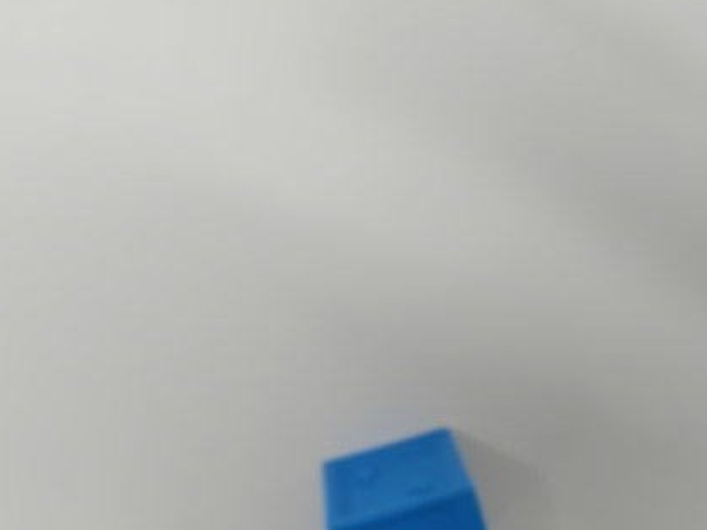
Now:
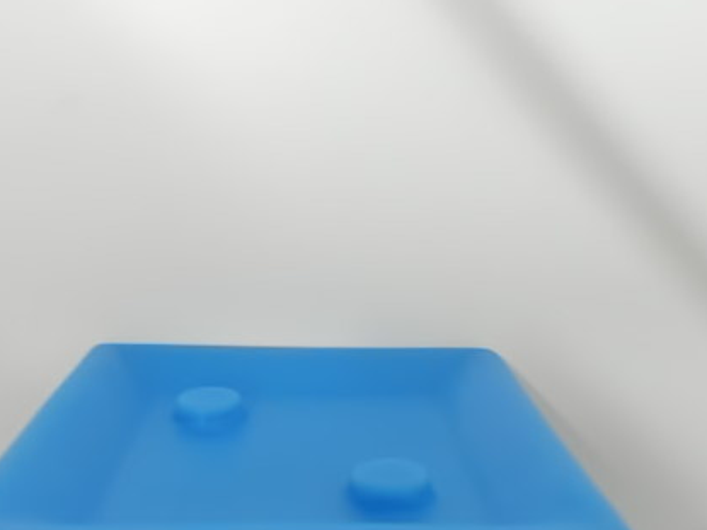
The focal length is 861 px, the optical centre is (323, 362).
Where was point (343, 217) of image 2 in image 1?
[386, 405]
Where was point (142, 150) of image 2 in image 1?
[322, 406]
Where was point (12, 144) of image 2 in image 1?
[285, 415]
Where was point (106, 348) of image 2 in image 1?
[327, 464]
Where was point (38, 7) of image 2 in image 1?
[284, 378]
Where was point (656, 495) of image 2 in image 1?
[513, 456]
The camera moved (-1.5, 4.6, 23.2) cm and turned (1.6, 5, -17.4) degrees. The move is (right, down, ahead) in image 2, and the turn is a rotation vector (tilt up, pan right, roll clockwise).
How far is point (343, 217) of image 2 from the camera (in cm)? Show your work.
Same point in image 1: (386, 405)
Lens distortion: small
With the camera's turn undone = (386, 405) rotated by (-1.6, -5, 17.4) degrees = (293, 434)
Disparity in y = 434 - 217 = 217 px
Pixels from centre = 434 - 362 = 72 px
Depth = (focal length * move down - pixels from centre * move ahead) / disparity = (861 * 4.6 - 72 * 23.2) / 217 = (3960.6 - 1670.4) / 217 = 2290.2 / 217 = 10.6 cm
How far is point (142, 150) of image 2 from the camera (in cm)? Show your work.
Same point in image 1: (322, 406)
Lens distortion: small
With the camera's turn undone = (322, 406) rotated by (-1.6, -5, 17.4) degrees = (231, 416)
Disparity in y = 416 - 150 = 266 px
Pixels from centre = 416 - 362 = 54 px
Depth = (focal length * move down - pixels from centre * move ahead) / disparity = (861 * 4.6 - 54 * 23.2) / 266 = (3960.6 - 1252.8) / 266 = 2707.8 / 266 = 10.2 cm
